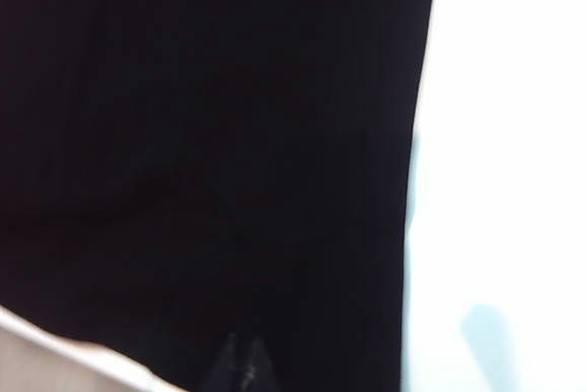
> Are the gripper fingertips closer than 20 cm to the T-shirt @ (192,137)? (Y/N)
Y
